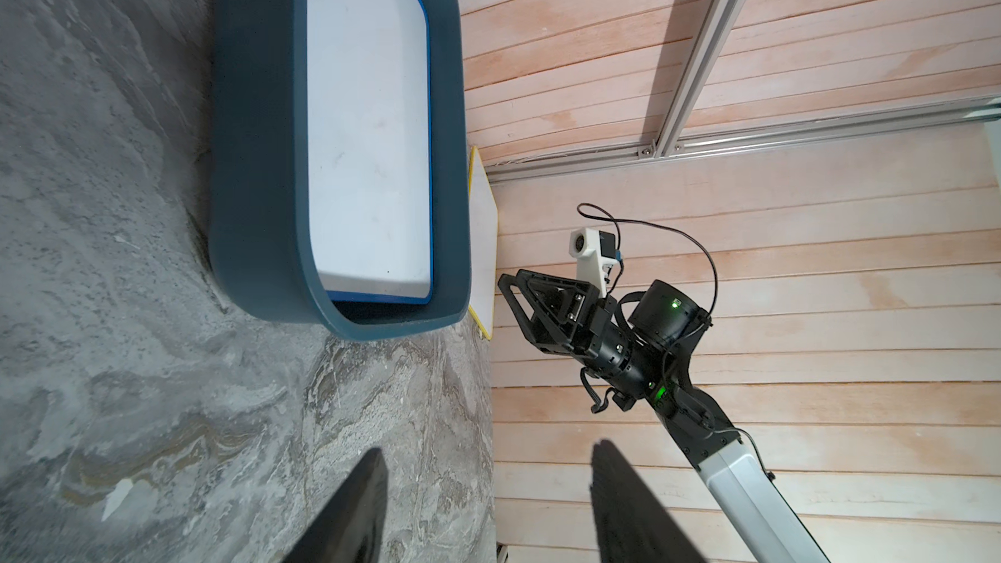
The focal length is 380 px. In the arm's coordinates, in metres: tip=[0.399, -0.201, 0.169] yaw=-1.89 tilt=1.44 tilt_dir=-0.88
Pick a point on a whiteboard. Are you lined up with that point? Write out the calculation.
Whiteboard: pixel (368, 78)
Going straight down, the gripper lands at: (58, 464)
Offset right in the image ≈ 0.063 m
Offset up in the image ≈ 0.259 m
Image right, in the arm's axes = (cos(yaw), sin(yaw)) = (cos(-1.89), sin(-1.89)) = (-0.314, -0.949)
Image up, in the arm's axes = (-sin(yaw), cos(yaw)) = (0.949, -0.314)
Move = offset right × image right + offset up × image up = 0.063 × (-0.314, -0.949) + 0.259 × (0.949, -0.314) = (0.226, -0.141) m
New position = tip + move = (0.399, -0.201) + (0.226, -0.141) = (0.625, -0.342) m
Distance to move = √(0.226² + (-0.141)²) = 0.266 m
Lined up (within 0.02 m)? 0.266 ≥ 0.02, so no
